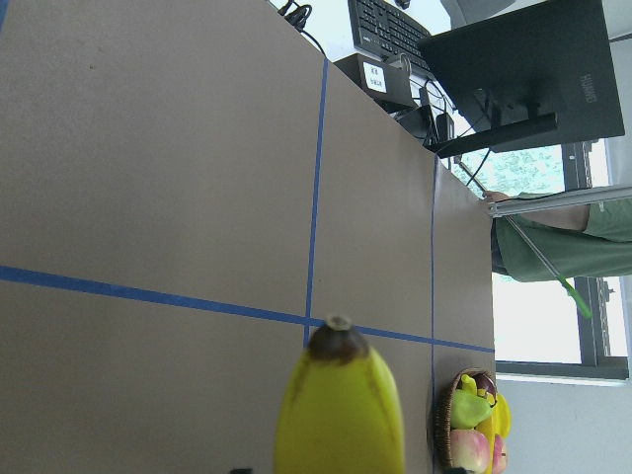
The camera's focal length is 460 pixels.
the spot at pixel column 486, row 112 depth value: 106.7 cm.
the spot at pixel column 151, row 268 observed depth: 42.3 cm.
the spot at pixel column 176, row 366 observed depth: 43.3 cm.
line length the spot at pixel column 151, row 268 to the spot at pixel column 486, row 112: 90.5 cm.
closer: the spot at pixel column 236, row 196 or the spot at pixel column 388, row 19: The spot at pixel column 236, row 196.
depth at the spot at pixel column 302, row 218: 61.2 cm.
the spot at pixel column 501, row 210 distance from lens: 131.3 cm.
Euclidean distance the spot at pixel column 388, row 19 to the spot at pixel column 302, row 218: 73.9 cm.
